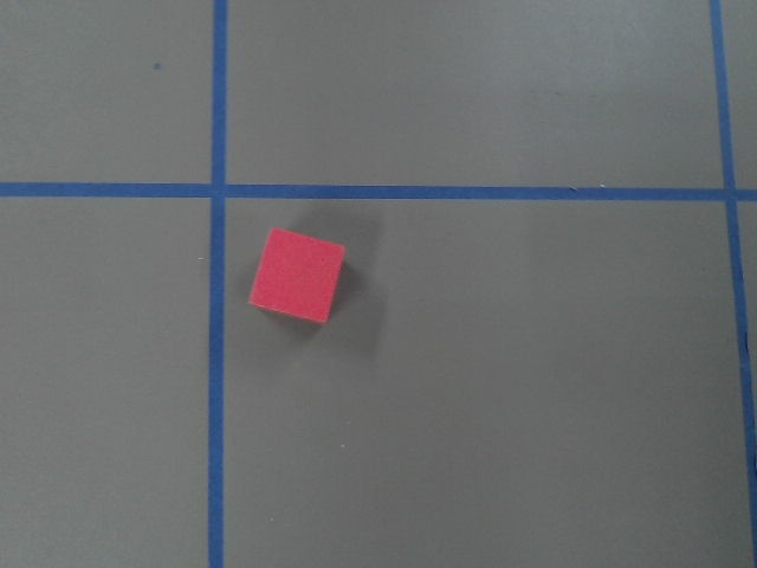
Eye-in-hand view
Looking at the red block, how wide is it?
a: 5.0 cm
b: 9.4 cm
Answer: a: 5.0 cm
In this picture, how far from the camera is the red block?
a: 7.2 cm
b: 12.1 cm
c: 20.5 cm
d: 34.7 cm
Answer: d: 34.7 cm
